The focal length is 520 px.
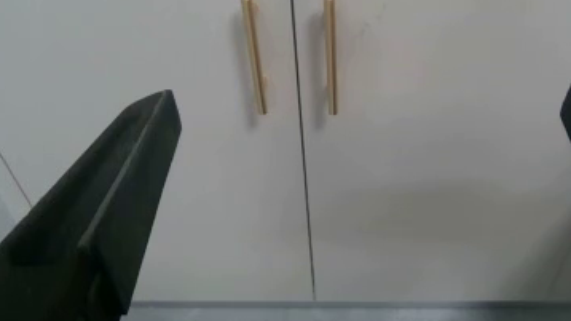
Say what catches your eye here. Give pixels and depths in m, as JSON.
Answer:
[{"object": "cupboard doors", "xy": [313, 154], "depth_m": 0.685}]

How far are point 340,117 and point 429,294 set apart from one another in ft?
1.523

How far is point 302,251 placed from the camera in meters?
0.852

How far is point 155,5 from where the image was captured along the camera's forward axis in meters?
0.537

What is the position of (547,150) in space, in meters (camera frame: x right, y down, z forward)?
(0.352, -0.012, 0.656)

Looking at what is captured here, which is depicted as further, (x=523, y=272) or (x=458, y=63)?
(x=523, y=272)

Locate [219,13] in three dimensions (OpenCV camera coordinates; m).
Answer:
(-0.068, -0.154, 0.539)

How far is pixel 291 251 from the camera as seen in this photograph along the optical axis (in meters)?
0.853

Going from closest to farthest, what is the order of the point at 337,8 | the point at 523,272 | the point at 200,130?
the point at 337,8 < the point at 200,130 < the point at 523,272

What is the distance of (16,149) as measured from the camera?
2.298 feet

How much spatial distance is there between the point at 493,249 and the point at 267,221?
0.372 meters

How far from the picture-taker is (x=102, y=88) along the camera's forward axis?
0.621 metres

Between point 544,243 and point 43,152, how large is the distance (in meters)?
0.756

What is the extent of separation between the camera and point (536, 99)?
0.596 metres

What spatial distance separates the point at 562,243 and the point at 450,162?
11.31 inches

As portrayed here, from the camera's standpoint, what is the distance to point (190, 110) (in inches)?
25.15

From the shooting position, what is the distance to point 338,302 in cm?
106.3

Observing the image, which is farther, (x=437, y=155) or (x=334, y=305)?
(x=334, y=305)
